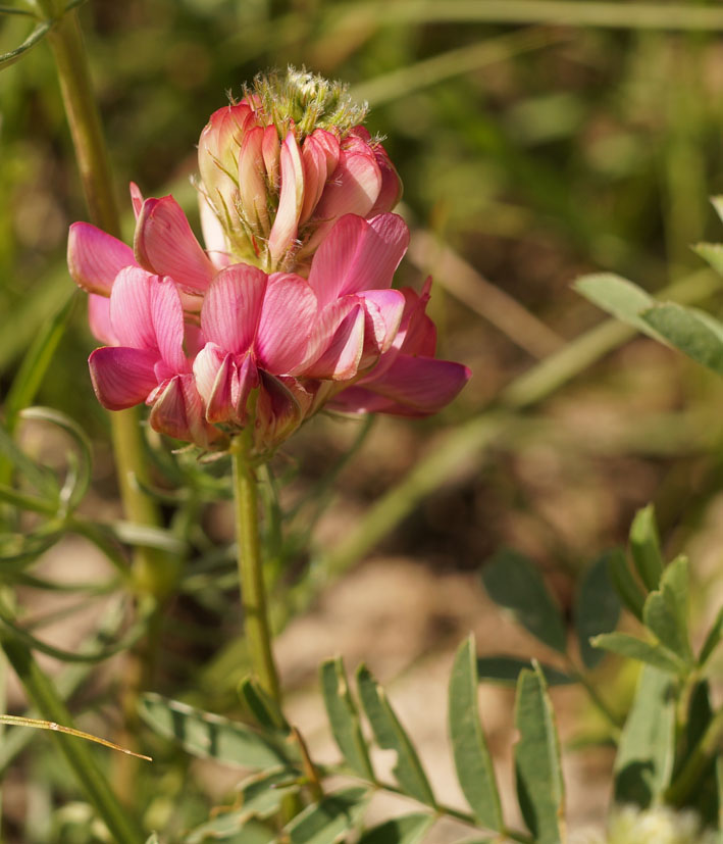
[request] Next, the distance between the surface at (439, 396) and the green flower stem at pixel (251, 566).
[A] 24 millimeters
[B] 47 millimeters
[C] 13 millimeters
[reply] [A] 24 millimeters
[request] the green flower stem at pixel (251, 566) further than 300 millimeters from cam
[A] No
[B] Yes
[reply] [A] No
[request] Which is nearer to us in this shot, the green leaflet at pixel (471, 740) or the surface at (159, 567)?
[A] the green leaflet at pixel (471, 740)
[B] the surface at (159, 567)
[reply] [A] the green leaflet at pixel (471, 740)
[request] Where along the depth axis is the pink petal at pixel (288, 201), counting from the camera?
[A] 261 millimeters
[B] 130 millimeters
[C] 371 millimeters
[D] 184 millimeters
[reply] [B] 130 millimeters
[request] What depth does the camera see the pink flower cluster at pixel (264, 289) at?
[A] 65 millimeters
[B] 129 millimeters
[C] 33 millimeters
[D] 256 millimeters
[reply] [B] 129 millimeters
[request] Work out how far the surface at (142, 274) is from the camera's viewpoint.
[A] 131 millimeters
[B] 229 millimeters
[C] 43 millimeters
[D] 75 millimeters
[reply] [A] 131 millimeters
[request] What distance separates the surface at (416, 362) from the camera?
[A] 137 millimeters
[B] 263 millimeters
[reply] [A] 137 millimeters
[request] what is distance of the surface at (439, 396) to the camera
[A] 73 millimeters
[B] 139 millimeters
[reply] [B] 139 millimeters
